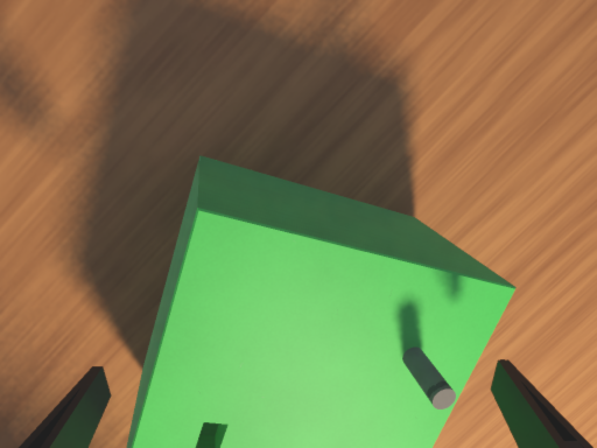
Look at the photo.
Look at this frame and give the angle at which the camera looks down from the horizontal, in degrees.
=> 67°
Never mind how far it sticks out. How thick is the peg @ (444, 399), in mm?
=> 7 millimeters
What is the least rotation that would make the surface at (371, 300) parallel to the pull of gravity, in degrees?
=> 90°
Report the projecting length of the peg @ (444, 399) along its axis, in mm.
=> 19 millimeters
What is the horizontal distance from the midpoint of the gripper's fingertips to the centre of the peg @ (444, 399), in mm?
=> 38 millimeters
